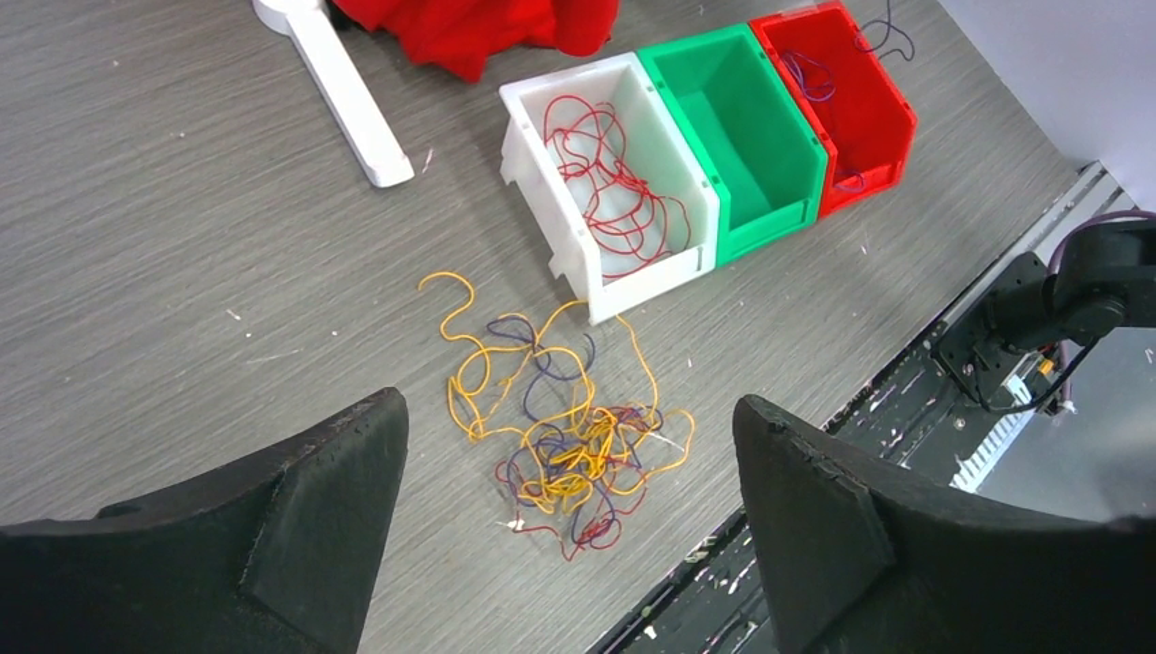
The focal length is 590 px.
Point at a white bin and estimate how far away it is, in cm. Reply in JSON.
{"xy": [612, 81], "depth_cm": 47.3}
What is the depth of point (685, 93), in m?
0.560
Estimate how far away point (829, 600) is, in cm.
9.2
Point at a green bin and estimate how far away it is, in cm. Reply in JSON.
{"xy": [749, 132], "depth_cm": 54.6}
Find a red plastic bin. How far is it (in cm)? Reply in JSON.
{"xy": [856, 109], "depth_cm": 57.5}
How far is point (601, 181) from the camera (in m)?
0.512
